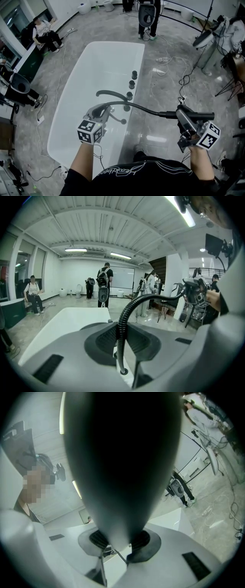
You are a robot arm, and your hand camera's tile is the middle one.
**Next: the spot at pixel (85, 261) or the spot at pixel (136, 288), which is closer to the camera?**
The spot at pixel (85, 261).

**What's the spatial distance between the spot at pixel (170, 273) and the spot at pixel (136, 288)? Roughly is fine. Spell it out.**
Two hundred seventy-six centimetres.

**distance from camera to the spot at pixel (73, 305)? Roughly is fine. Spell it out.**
One hundred ninety-eight centimetres.

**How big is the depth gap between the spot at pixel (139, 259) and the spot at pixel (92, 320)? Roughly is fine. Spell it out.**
Two hundred sixty-five centimetres.

